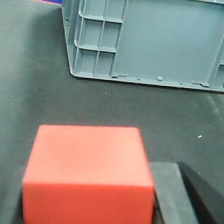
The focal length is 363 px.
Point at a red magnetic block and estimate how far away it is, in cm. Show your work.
Position in the image: (88, 197)
Opposite edges: (22, 201), (153, 201)
Size in the image = 153 - 22 = 131 px
Actual size ≈ 3.2 cm
Depth = focal length × actual size / size in the image = 363 × 3.2 / 131 = 8.9 cm
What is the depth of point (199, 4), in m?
0.725
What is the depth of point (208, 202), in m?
0.085
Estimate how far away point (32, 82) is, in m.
0.732
